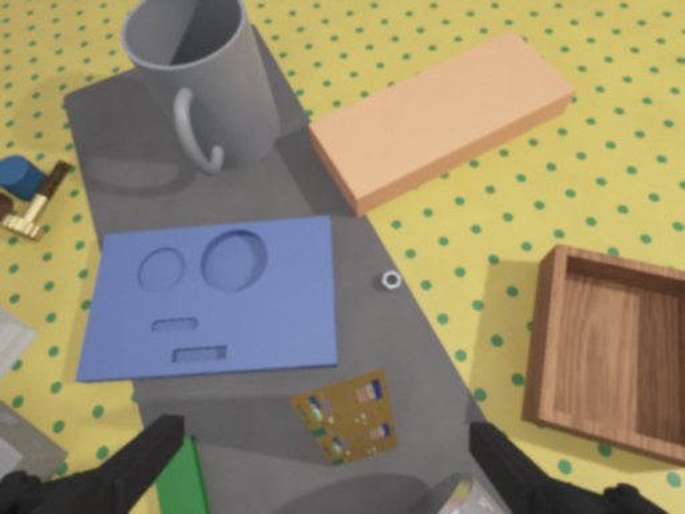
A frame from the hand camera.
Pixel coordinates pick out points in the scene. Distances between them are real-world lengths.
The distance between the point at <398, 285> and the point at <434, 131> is 12.9 centimeters.
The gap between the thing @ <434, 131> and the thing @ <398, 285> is 5.6 centimeters.
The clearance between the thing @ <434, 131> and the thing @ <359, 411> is 13.8 centimeters.
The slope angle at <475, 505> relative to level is 47°.
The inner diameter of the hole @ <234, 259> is 5.3 centimeters.
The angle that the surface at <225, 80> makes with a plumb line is 0°.
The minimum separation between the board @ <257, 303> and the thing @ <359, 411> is 2.5 centimeters.
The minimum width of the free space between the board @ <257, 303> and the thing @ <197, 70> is 3.9 centimeters.
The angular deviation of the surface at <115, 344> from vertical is 90°.
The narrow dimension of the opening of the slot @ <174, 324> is 0.9 centimeters.
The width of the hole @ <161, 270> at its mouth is 3.8 centimeters.
